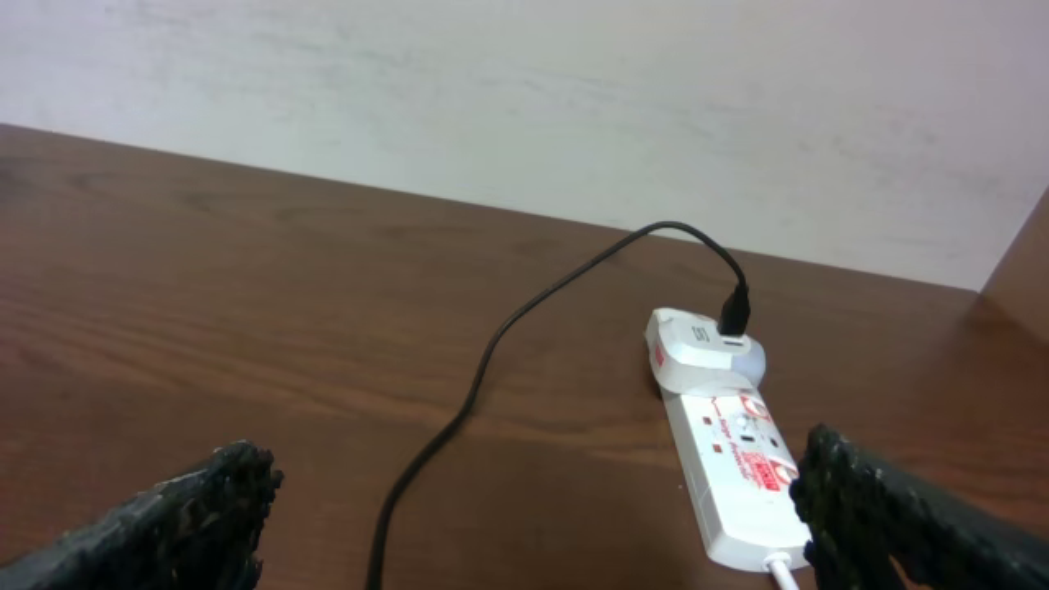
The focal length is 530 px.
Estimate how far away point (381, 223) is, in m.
0.538
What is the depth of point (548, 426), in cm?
33.4
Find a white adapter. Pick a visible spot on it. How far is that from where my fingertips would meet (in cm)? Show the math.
Where the fingertips would meet: pixel (518, 488), depth ≈ 9.5 cm
White adapter: pixel (708, 366), depth ≈ 33.6 cm
Forward = object depth − fingertip depth = 33.6 − 9.5 = 24.1 cm
Right of the fingertips ≈ 12.0 cm
Down from the fingertips ≈ 1.2 cm
Straight-line distance = √(forward² + right² + down²) = √(24.1² + 12.0² + 1.2²) = 26.9 cm
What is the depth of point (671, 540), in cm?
27.7
